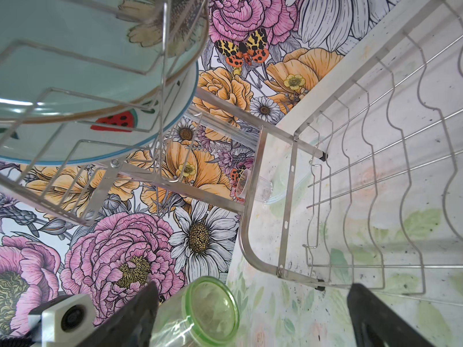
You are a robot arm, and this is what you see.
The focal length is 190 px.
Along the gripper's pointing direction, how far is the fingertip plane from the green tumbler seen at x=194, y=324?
about 3.9 cm
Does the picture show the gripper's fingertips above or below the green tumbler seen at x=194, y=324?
above
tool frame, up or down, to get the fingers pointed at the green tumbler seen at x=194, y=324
down
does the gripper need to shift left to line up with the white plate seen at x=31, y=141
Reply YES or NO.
YES
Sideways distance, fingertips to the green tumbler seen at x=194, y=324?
left 5.0 cm
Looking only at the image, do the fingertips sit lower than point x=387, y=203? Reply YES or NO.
YES
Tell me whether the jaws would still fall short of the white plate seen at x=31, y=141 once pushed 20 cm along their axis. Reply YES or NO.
NO
